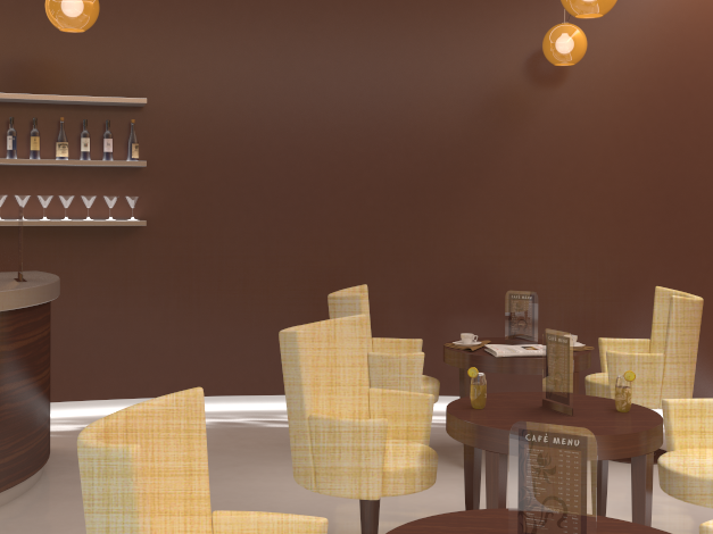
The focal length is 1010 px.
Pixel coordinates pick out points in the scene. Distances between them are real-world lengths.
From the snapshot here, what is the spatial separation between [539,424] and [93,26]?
562 centimetres

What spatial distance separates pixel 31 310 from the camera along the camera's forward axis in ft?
17.2

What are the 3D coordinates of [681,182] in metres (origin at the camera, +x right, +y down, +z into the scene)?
(2.36, -0.62, 7.43)

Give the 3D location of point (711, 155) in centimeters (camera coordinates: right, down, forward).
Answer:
(256, -81, 739)

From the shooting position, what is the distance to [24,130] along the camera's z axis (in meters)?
6.99

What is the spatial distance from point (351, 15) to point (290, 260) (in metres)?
1.89

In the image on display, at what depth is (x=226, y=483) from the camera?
5.56 m

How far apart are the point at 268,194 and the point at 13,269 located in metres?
1.92

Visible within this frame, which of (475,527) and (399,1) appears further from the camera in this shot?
(399,1)

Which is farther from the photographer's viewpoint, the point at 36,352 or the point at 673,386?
the point at 673,386

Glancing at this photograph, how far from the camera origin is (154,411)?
8.91ft

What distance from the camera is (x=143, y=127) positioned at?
7.27 metres

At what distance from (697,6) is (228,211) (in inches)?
147

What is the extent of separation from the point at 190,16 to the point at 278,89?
835 mm

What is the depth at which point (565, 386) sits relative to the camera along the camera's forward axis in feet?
13.8

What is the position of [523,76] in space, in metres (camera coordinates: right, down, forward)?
(1.24, -1.41, 7.49)

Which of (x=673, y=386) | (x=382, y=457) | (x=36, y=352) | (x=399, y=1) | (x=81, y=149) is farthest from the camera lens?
(x=399, y=1)

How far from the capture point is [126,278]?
7301 mm

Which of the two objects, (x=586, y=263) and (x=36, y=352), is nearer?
(x=36, y=352)

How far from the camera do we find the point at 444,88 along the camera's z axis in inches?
296

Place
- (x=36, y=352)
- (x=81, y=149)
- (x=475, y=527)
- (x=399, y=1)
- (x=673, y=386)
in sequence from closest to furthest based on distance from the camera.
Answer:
(x=475, y=527) → (x=36, y=352) → (x=673, y=386) → (x=81, y=149) → (x=399, y=1)

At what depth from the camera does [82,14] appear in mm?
5407

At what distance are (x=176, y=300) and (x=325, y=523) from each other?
15.8ft
